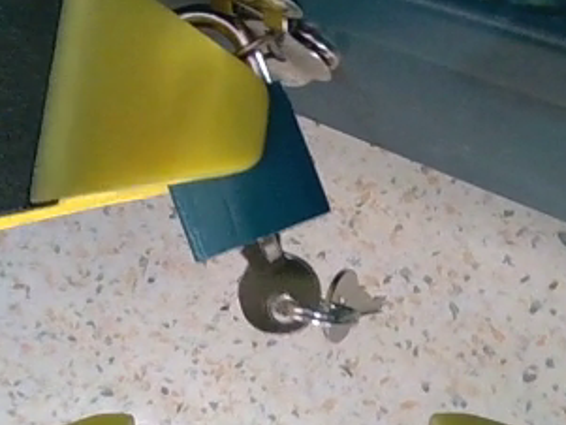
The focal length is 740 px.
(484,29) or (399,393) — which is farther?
(399,393)

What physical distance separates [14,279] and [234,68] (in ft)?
0.519

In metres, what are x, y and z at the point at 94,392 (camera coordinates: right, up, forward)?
(-0.058, -0.055, 0.229)

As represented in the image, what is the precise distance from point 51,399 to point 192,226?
13.9 cm

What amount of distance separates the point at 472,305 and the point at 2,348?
153mm

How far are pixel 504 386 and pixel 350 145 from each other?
73 millimetres

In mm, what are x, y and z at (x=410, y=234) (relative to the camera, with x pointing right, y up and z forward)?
(33, -5, 194)

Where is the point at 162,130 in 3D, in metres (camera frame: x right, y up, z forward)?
(-0.018, 0.012, 0.108)

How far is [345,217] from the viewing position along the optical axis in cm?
20.1

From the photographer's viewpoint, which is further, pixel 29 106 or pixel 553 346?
pixel 553 346

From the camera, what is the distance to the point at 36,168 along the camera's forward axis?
3.82 inches

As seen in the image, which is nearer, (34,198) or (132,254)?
(34,198)

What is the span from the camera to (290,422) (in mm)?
204

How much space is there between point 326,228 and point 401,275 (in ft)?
0.079

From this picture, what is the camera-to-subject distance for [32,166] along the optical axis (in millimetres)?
97

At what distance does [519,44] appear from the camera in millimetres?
90

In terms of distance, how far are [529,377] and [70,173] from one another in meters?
0.129

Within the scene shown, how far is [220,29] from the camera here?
0.402ft

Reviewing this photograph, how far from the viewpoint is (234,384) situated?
0.692 ft

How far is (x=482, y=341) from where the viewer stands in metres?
0.186

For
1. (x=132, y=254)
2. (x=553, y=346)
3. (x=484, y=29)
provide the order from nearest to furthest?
(x=484, y=29) < (x=553, y=346) < (x=132, y=254)

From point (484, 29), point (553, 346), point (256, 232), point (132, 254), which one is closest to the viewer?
point (484, 29)

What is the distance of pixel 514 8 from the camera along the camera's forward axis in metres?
0.087
